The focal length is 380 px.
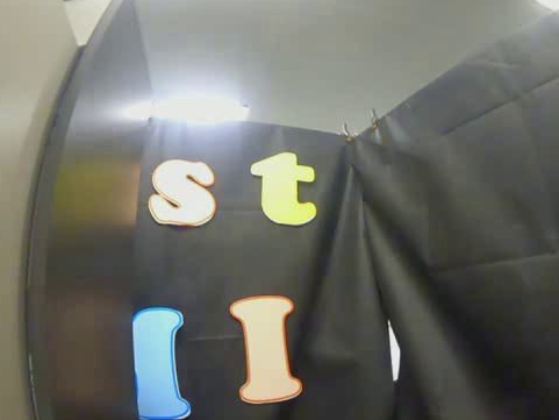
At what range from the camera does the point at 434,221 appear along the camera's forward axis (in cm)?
79.6

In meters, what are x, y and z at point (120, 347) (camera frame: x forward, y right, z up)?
(0.446, -0.224, -0.205)

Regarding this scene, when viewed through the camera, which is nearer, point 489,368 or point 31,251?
point 31,251

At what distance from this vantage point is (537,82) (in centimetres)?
55.1

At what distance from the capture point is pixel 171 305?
831 millimetres

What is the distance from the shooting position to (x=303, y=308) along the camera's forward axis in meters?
0.954

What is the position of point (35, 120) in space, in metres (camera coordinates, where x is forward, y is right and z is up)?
(0.268, -0.208, 0.103)

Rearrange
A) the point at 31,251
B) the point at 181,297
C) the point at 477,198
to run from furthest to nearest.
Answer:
the point at 181,297, the point at 477,198, the point at 31,251

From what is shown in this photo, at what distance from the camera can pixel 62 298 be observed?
0.906 feet

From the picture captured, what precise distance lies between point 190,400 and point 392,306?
570 millimetres

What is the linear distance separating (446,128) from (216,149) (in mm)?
643

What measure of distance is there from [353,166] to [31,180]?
1059mm

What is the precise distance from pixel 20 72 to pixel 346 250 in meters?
0.949

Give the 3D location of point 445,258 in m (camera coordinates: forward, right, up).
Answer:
(0.736, 0.358, -0.105)

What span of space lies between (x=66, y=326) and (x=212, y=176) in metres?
0.794

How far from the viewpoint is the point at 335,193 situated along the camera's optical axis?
1.154 m

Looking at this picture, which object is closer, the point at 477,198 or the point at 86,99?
the point at 86,99

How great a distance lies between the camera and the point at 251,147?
3.764ft

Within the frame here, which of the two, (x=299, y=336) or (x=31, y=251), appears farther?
(x=299, y=336)

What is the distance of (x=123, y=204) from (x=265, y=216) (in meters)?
0.570

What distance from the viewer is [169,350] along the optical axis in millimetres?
752

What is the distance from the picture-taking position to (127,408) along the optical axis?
1.399 feet

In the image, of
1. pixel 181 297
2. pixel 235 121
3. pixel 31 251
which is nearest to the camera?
pixel 31 251
